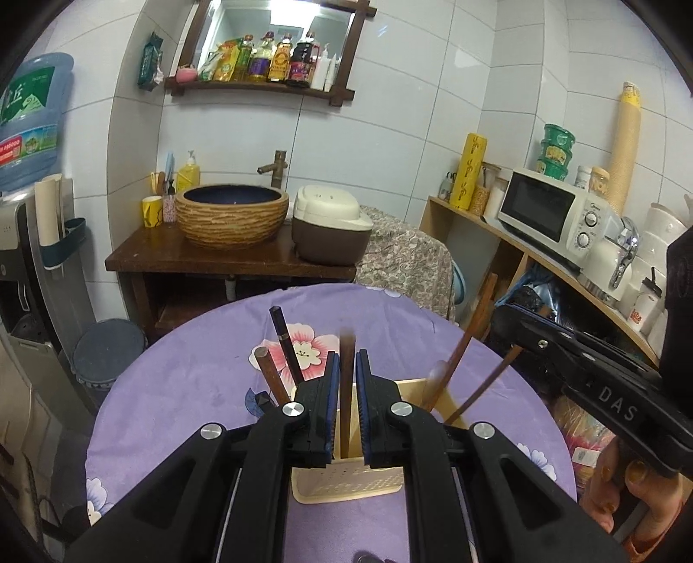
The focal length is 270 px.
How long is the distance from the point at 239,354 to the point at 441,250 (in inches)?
28.46

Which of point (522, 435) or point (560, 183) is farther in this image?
point (560, 183)

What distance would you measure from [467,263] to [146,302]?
136.6 centimetres

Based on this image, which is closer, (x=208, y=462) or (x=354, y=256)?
(x=208, y=462)

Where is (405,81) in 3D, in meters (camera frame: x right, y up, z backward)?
(0.260, 0.935, -0.894)

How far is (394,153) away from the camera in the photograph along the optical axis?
3.553ft

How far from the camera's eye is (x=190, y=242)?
0.721 meters

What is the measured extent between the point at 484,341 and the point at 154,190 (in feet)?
4.650

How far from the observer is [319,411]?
7.9cm

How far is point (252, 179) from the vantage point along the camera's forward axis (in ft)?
3.222

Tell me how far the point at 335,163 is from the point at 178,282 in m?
0.833

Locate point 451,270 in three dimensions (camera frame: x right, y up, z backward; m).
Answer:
(0.384, 0.075, -0.925)

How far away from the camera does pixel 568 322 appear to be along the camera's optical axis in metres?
0.601

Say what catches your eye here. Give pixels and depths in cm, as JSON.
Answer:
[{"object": "brown chopstick", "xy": [345, 390], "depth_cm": 11.9}, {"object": "purple flowered cloth", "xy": [186, 381], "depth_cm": 32.3}, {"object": "cream utensil holder", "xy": [347, 483], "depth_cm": 19.8}]

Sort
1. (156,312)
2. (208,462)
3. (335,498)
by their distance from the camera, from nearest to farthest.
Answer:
(208,462) → (335,498) → (156,312)

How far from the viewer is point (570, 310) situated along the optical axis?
1.996ft

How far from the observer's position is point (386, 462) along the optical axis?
0.214 feet

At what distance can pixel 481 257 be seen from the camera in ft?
3.723
